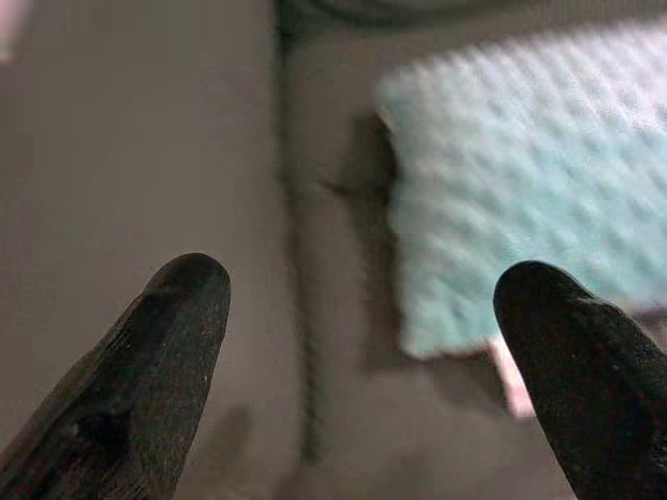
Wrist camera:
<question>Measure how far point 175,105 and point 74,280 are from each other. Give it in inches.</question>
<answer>Around 5.7 inches.</answer>
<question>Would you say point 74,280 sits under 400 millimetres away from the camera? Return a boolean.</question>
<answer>true</answer>
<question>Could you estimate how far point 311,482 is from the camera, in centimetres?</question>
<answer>Its depth is about 27.4 centimetres.</answer>
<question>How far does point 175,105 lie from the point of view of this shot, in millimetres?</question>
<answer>Somewhere near 288 millimetres.</answer>
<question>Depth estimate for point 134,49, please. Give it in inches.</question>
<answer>11.6 inches or so.</answer>
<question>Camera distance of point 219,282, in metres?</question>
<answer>It's about 0.097 metres away.</answer>
